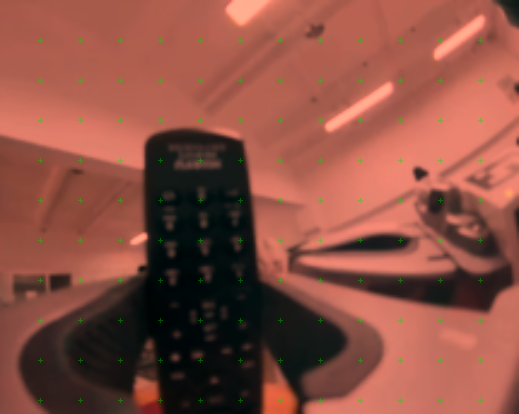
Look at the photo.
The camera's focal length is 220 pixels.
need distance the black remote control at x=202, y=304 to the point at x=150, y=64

2.81 m.

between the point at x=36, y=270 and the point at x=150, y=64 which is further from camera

The point at x=36, y=270.

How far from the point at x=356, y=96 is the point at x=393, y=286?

4.44 m.

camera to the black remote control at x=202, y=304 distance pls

0.11 m.

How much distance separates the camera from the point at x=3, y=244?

3.10 m.

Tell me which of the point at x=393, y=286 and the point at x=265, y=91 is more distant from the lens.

The point at x=265, y=91.

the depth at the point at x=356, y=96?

3.70 m.

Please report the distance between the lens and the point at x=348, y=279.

0.14 m.

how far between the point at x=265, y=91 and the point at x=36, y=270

6.66 m.

